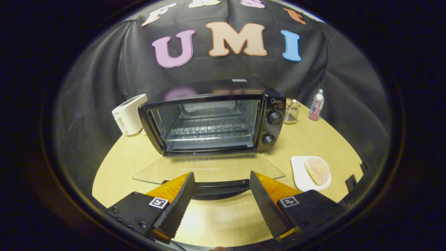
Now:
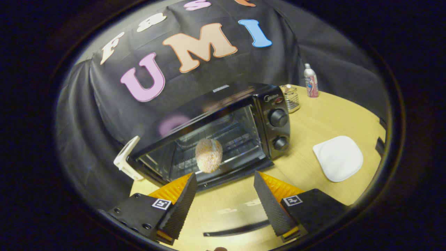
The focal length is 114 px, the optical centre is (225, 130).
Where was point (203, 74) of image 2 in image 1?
[227, 63]
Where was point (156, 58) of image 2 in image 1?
[194, 35]
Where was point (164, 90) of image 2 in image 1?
[187, 64]
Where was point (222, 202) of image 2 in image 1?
[199, 173]
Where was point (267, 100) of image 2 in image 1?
[272, 102]
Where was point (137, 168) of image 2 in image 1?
[144, 118]
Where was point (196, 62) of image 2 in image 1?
[226, 51]
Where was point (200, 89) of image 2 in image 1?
[218, 74]
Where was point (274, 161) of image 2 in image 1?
[257, 154]
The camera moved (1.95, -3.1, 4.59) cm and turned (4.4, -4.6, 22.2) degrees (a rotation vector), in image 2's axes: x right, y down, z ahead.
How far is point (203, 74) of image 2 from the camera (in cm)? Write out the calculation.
Same point in image 1: (227, 63)
Lens distortion: too large to triangulate
Depth by eye ≈ 55.8 cm
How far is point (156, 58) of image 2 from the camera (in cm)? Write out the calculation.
Same point in image 1: (194, 35)
Lens distortion: too large to triangulate
Depth by eye ≈ 42.7 cm
